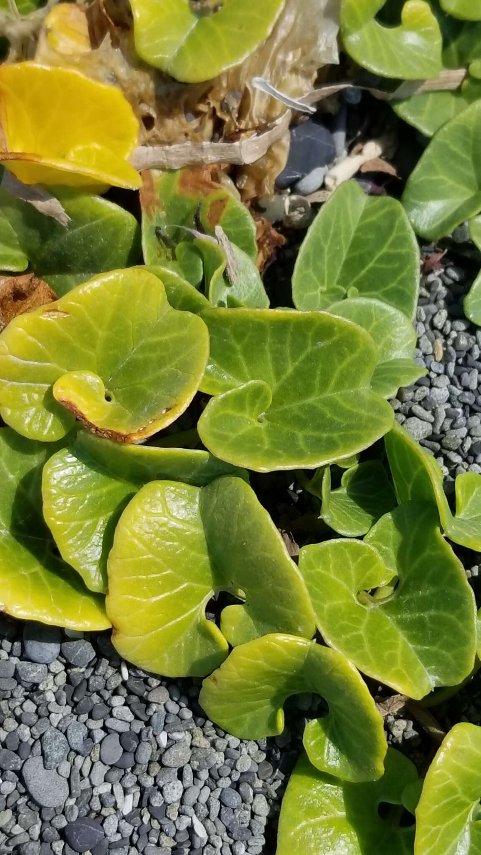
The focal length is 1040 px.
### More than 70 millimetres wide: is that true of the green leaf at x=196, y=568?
nope

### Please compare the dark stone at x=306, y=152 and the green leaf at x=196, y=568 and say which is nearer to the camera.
the green leaf

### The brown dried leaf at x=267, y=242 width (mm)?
7 millimetres

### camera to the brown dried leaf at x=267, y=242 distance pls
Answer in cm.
25.5 centimetres

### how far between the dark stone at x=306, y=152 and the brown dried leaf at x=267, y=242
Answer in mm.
29 millimetres

